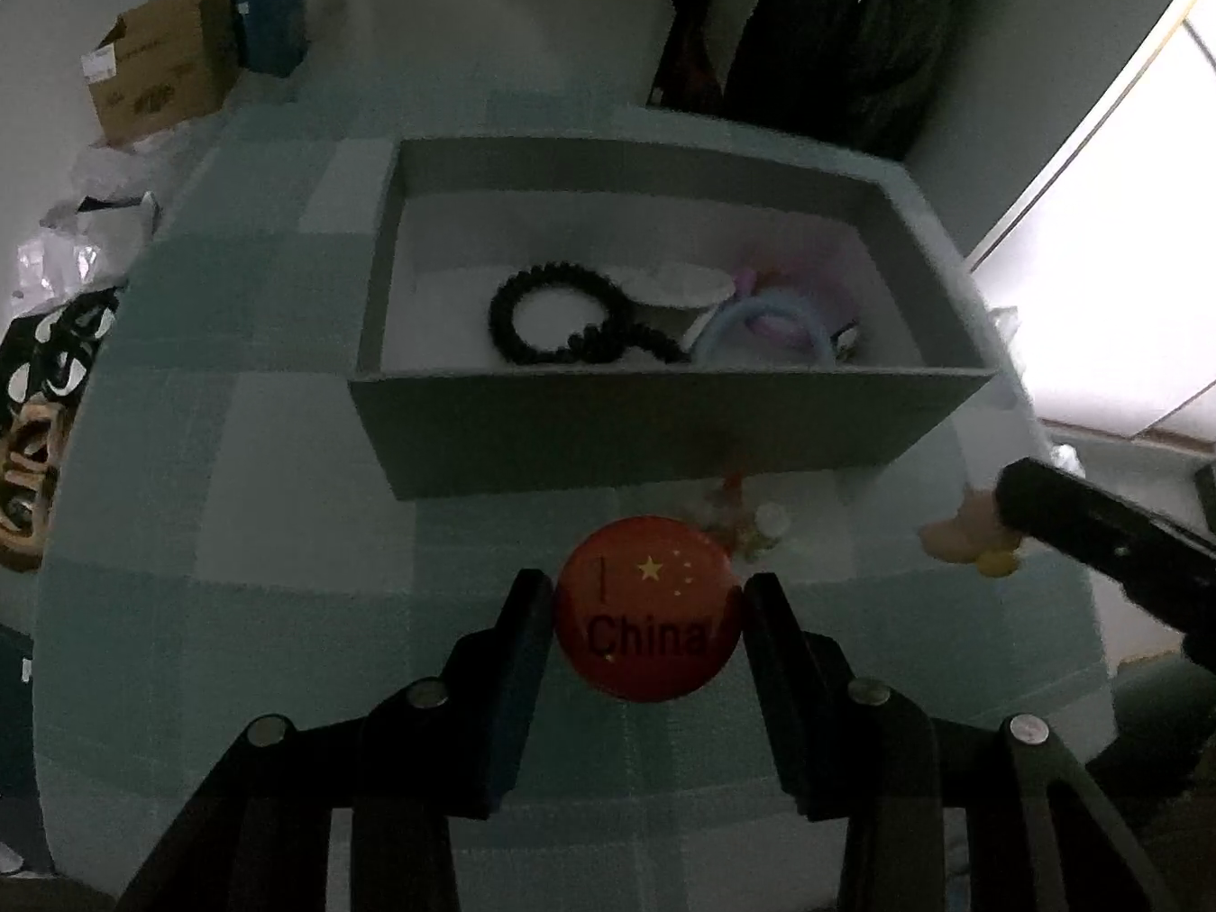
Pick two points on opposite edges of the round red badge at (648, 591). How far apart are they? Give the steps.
True size: about 4.2 cm
Opposite edges: (648, 515), (648, 702)
Apparent size = 702 - 515 = 187 px
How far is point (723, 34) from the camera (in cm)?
96.3
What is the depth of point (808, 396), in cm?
14.0
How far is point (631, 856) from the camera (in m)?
0.121
